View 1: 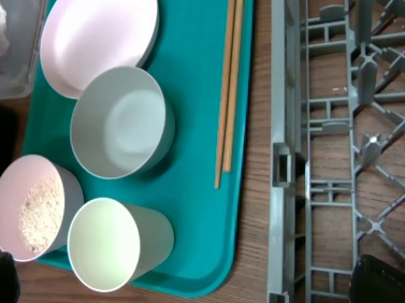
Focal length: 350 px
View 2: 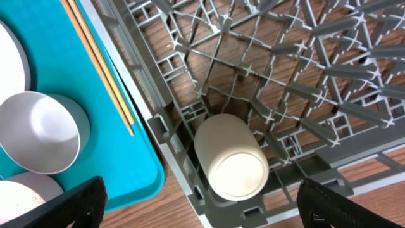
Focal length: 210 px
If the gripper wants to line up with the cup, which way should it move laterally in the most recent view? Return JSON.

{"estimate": "left"}

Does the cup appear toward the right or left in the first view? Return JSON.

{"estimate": "left"}

